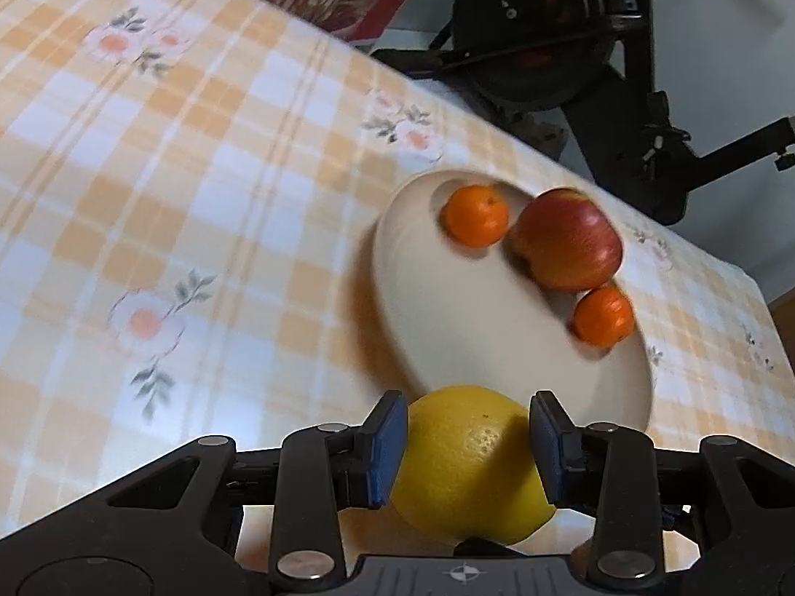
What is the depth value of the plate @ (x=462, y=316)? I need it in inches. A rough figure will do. 12 inches.
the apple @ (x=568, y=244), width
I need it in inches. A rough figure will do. 2 inches.
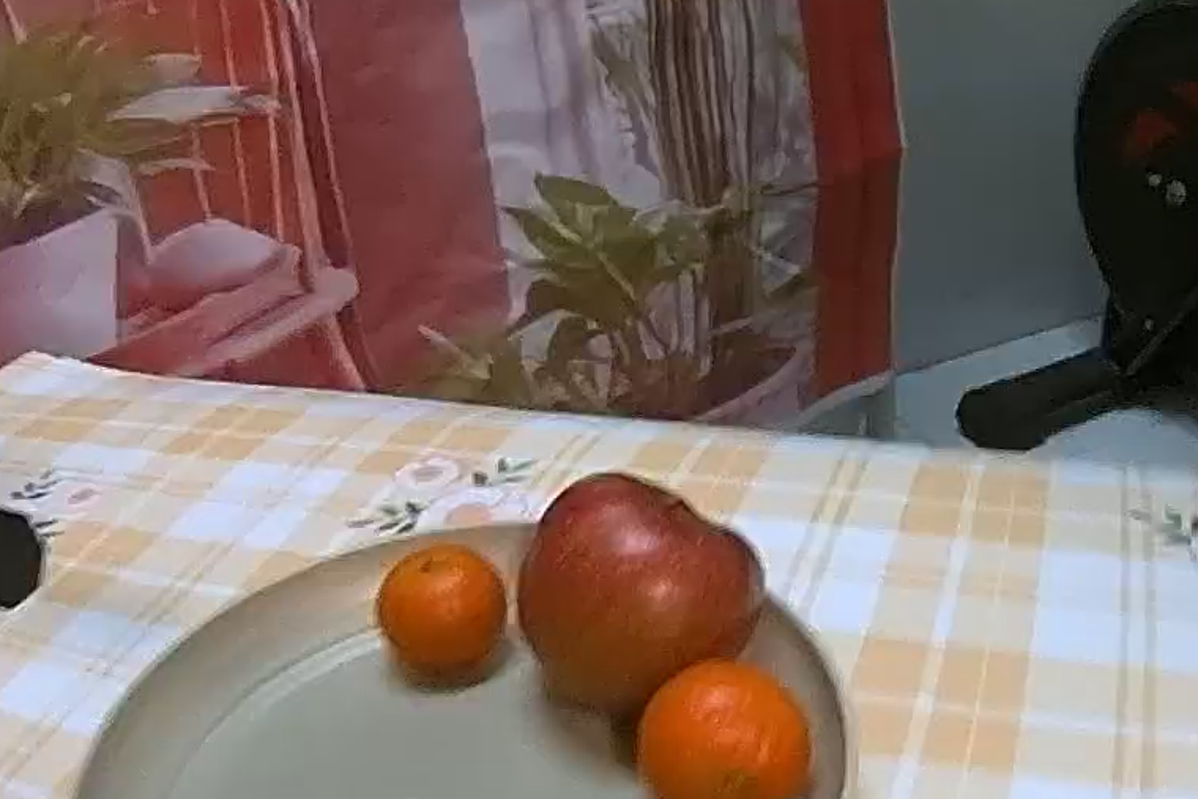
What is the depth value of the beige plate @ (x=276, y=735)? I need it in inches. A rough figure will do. 13 inches.
